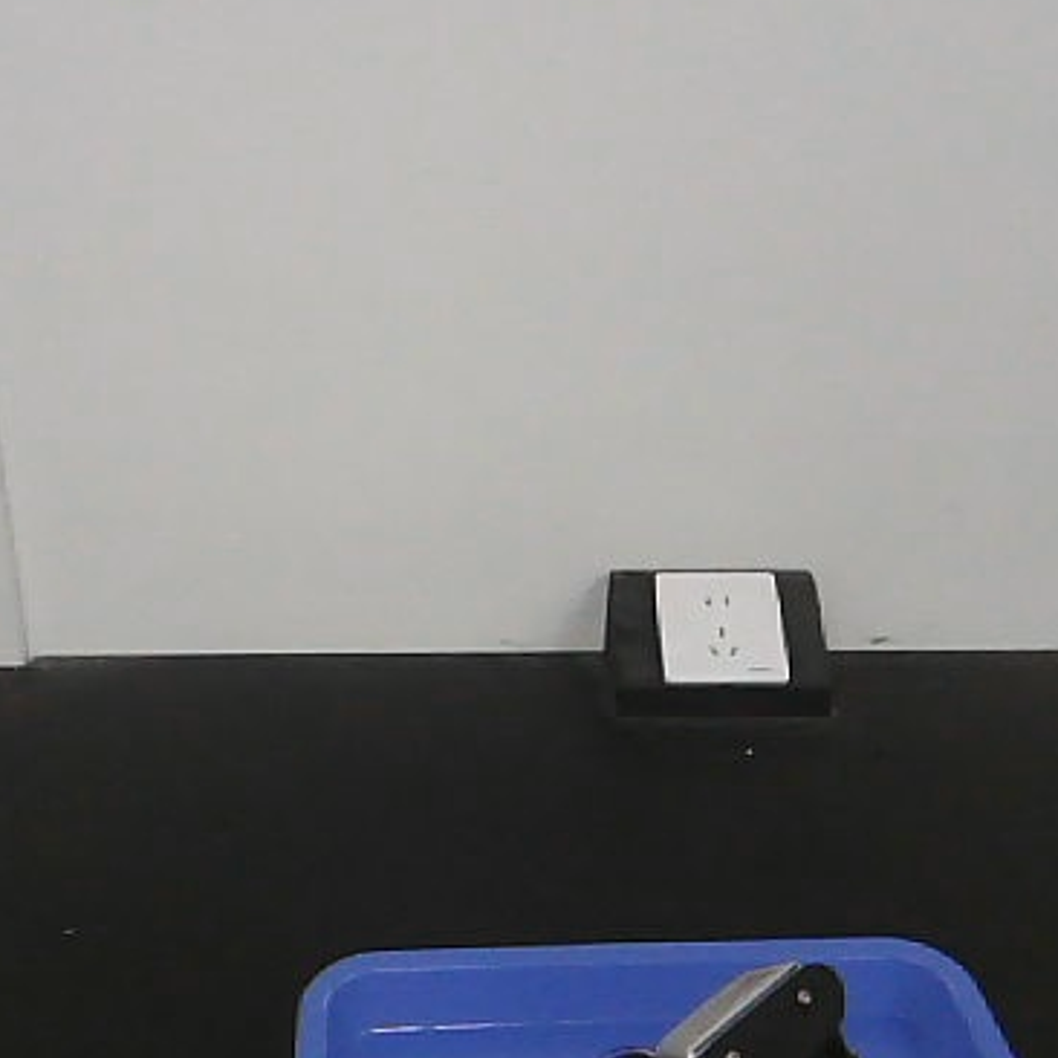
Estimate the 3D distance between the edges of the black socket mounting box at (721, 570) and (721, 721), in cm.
11.0
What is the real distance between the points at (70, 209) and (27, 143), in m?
0.048
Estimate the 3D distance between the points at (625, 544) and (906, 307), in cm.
24.9
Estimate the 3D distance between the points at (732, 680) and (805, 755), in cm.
6.8
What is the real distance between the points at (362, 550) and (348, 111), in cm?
30.4
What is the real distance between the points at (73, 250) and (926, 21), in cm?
55.8
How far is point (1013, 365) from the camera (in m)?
0.973
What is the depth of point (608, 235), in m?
0.925
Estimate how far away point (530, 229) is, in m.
0.923
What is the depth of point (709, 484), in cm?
99.7
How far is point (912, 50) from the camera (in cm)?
88.6
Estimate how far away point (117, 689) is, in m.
1.018
